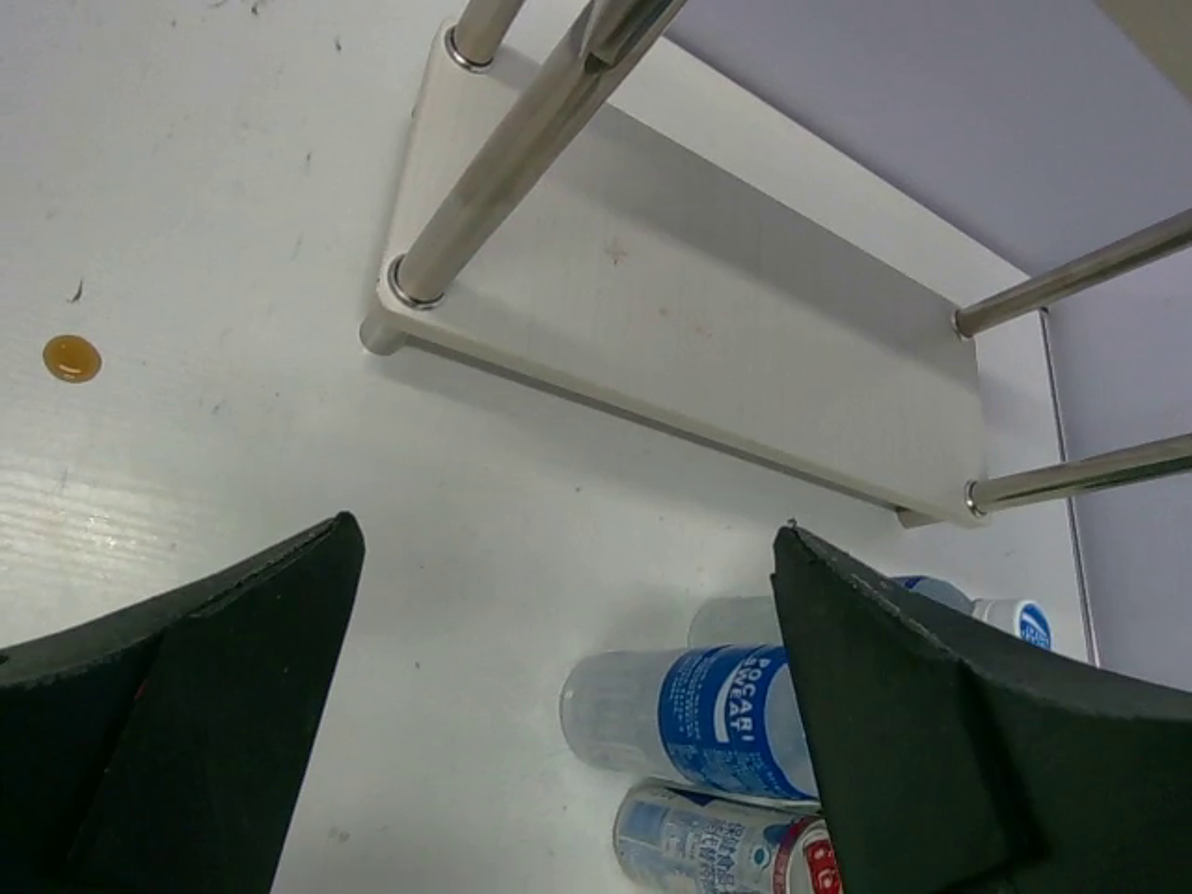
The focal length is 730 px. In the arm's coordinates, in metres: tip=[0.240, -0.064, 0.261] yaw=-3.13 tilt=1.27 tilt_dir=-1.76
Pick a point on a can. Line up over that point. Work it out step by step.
Can: at (684, 842)
Where the gripper would land: (303, 629)
Error right in the image ≈ 0.184 m
Error up in the image ≈ -0.098 m
Image right, in the arm's axes = (cos(yaw), sin(yaw)) = (cos(-3.13), sin(-3.13)) = (-1.000, -0.012)
Image up, in the arm's axes = (-sin(yaw), cos(yaw)) = (0.012, -1.000)
Move = error right × image right + error up × image up = 0.184 × (-1.000, -0.012) + (-0.098) × (0.012, -1.000) = (-0.185, 0.096) m
New position = tip + move = (0.240, -0.064) + (-0.185, 0.096) = (0.055, 0.032) m
Length of the move = √((-0.185)² + 0.096²) = 0.208 m
Lined up to begin with (within 0.02 m)? 0.208 ≥ 0.02, so no
